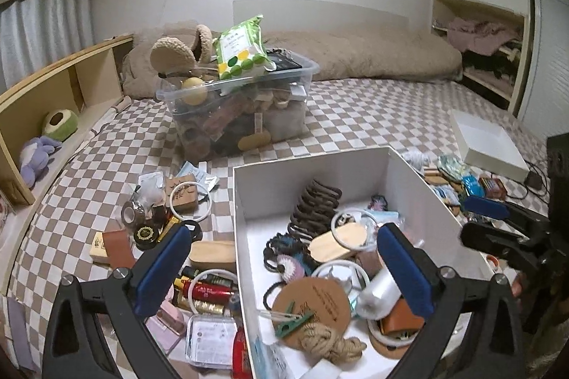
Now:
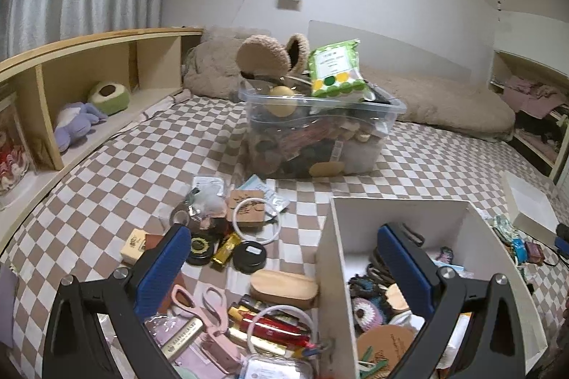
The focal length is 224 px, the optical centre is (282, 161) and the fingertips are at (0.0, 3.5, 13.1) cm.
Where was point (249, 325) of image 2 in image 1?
[188, 291]
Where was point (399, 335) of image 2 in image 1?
[322, 287]
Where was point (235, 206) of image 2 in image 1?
[171, 192]
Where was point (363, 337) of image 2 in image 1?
[284, 290]
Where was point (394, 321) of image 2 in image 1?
[316, 273]
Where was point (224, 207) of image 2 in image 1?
[164, 196]
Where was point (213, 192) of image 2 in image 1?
[151, 185]
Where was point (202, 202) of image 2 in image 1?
[143, 196]
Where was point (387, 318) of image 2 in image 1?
[311, 271]
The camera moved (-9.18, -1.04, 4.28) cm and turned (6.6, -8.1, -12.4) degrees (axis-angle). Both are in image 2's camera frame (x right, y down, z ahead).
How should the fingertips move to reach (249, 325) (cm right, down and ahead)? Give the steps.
Same point in image 1: (188, 291)
Lens distortion: too large to triangulate
Depth by eye ≈ 20.0 cm
Right of the camera ≈ -3.7 cm
Down from the camera ≈ 18.5 cm
From the fingertips = (right, down, depth) - fingertips = (-3.7, 18.5, 20.0) - (0.0, 3.5, 13.1) = (-3.7, 15.0, 6.9) cm
Between the fingers? no
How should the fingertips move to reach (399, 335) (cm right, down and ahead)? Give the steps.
Same point in image 1: (322, 287)
Lens distortion: too large to triangulate
Depth by eye ≈ 17.4 cm
Right of the camera ≈ 13.8 cm
Down from the camera ≈ 20.4 cm
From the fingertips = (right, down, depth) - fingertips = (13.8, 20.4, 17.4) - (0.0, 3.5, 13.1) = (13.8, 16.9, 4.3) cm
Between the fingers? no
